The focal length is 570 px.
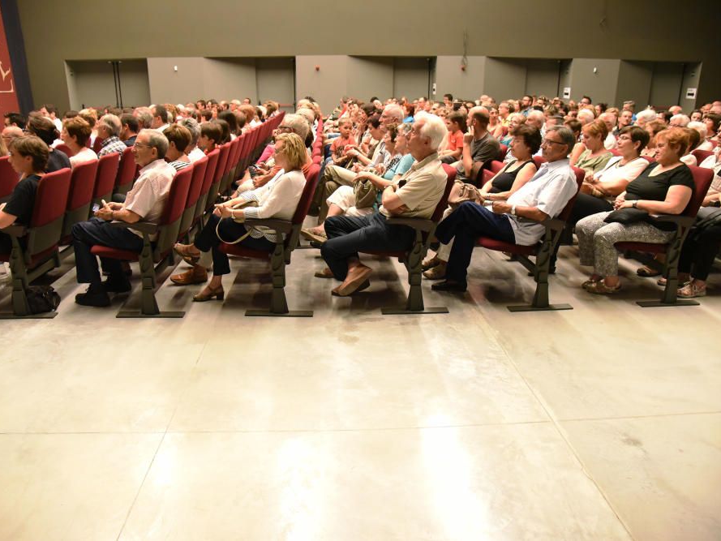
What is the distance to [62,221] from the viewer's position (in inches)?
151

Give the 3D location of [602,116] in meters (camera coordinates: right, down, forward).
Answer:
(2.76, -1.76, 6.60)

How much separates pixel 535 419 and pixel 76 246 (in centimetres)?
291

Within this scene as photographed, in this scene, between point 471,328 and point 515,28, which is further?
point 515,28

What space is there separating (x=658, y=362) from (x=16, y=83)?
14.5m

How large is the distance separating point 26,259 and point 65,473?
6.22ft

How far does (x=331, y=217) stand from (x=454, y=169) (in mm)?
941

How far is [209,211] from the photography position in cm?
543

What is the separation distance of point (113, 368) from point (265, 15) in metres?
13.7

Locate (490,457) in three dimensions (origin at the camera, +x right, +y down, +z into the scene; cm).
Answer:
(52, 74, 230)

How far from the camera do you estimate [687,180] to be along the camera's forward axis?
371cm

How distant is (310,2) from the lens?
47.8 feet

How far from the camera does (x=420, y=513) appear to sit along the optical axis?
1.99m

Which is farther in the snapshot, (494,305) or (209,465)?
(494,305)

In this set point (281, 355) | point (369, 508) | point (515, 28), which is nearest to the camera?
point (369, 508)

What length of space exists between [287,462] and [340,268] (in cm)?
186

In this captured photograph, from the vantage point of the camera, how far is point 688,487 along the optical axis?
2.13 m

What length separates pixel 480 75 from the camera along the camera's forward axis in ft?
50.0

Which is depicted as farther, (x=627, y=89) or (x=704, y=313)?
(x=627, y=89)

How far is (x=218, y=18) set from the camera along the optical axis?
47.8ft

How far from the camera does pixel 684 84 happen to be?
53.8ft

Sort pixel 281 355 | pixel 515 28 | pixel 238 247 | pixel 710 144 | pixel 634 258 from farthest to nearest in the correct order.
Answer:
pixel 515 28 → pixel 710 144 → pixel 634 258 → pixel 238 247 → pixel 281 355

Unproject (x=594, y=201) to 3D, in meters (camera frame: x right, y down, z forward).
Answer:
(1.82, -0.54, 4.50)
